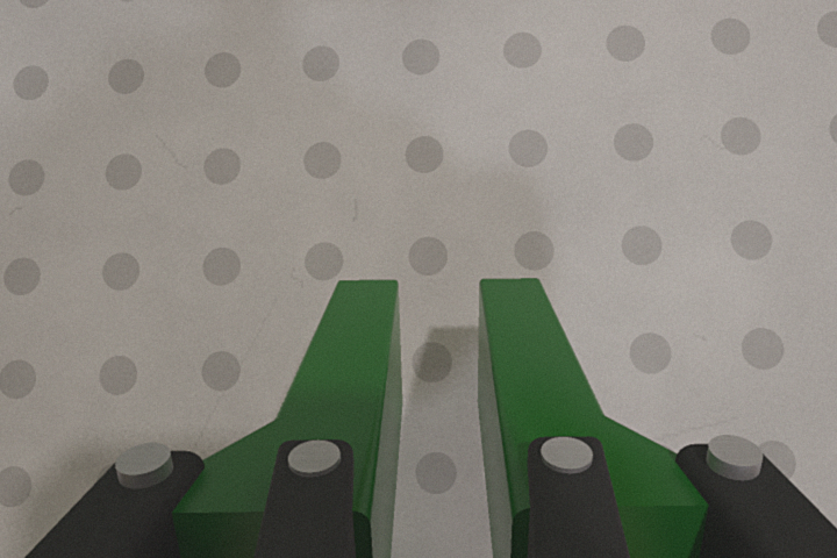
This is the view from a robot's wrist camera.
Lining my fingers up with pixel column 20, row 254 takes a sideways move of 8.8 cm to the left.
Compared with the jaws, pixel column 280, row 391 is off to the left.
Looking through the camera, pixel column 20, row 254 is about 14.6 cm away.
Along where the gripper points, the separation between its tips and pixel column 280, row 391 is 2.2 cm.
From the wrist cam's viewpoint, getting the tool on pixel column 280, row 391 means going down.
